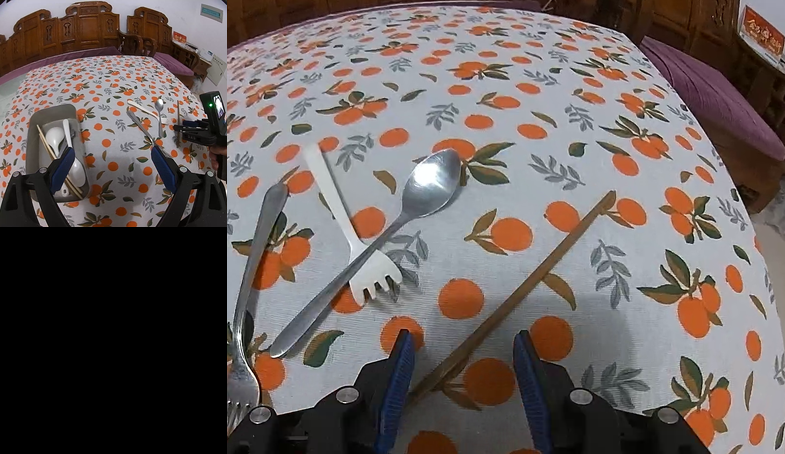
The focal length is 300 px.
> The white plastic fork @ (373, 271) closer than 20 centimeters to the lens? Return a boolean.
True
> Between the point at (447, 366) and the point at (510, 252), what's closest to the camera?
point at (447, 366)
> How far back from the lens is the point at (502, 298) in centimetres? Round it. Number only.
14
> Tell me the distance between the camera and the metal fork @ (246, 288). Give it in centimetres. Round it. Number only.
12
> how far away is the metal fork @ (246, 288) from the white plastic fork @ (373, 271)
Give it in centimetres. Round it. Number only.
8
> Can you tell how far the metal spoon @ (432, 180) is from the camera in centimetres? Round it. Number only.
15
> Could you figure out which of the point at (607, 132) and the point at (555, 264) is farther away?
point at (607, 132)
